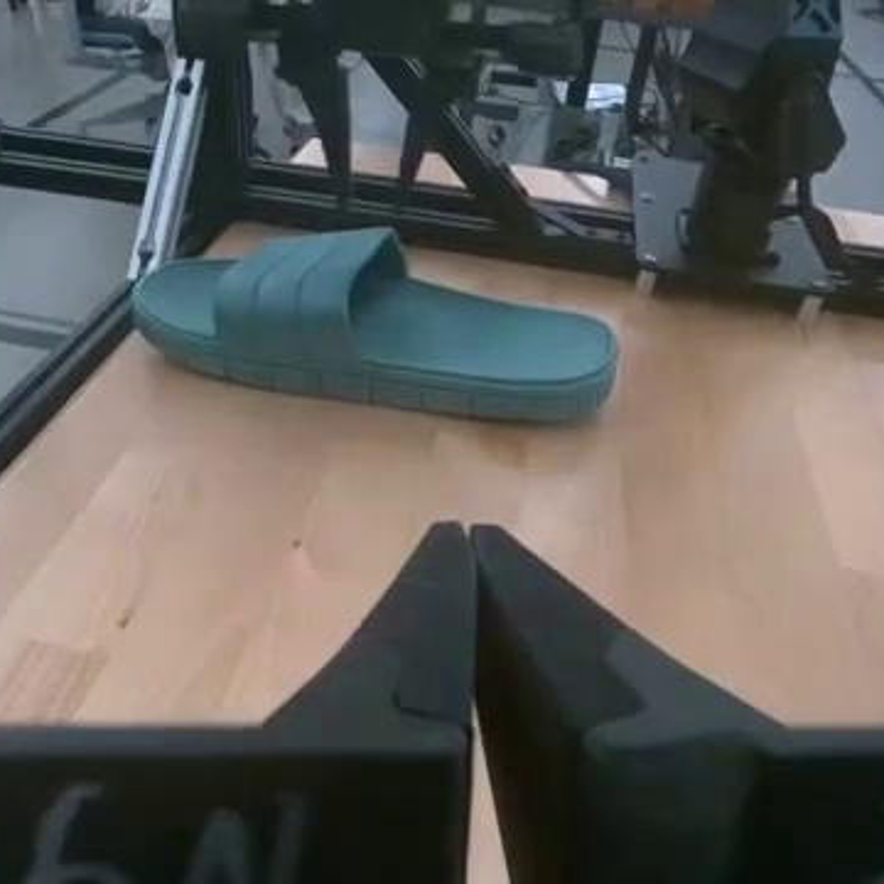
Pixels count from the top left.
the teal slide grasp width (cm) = 9.5
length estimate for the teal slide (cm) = 26.1
